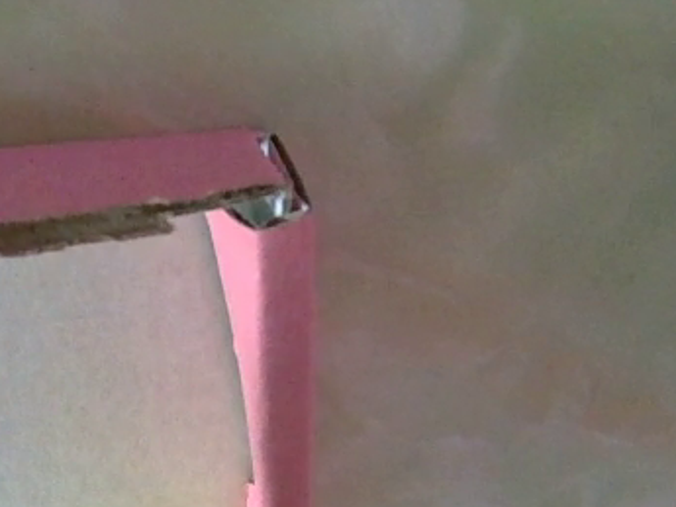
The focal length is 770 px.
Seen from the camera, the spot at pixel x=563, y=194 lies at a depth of 0.096 m.
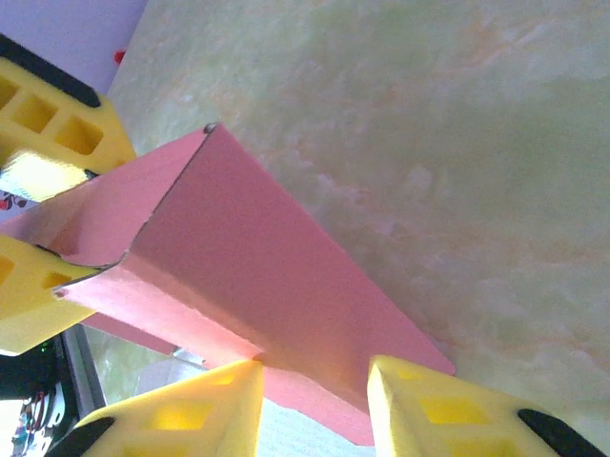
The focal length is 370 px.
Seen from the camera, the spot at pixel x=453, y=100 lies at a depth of 0.174 m.
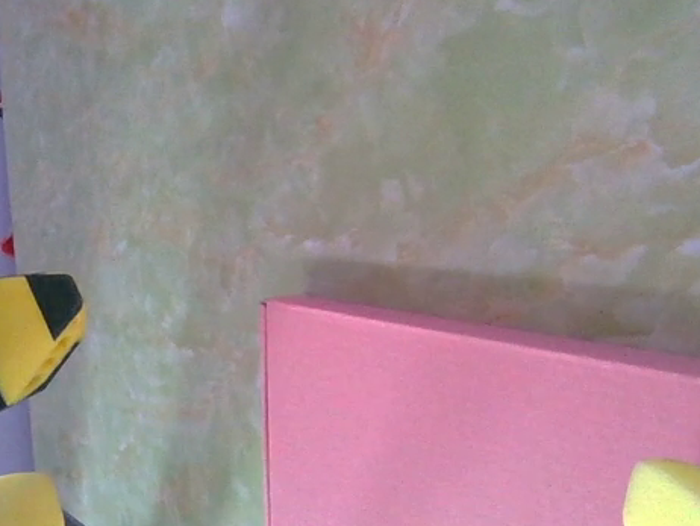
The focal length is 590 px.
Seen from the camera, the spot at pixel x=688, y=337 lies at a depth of 0.184 m.
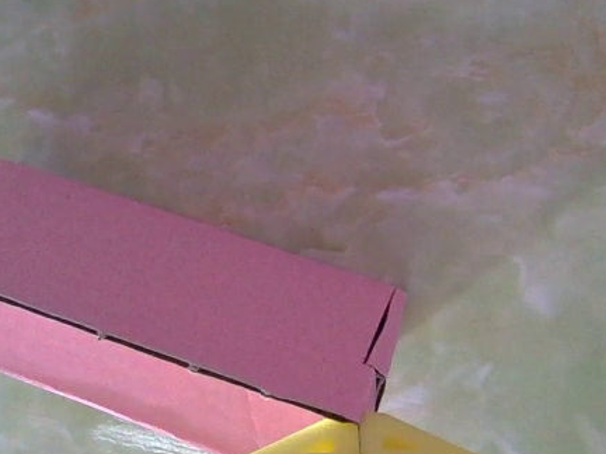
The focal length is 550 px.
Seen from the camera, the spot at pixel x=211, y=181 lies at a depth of 0.258 m.
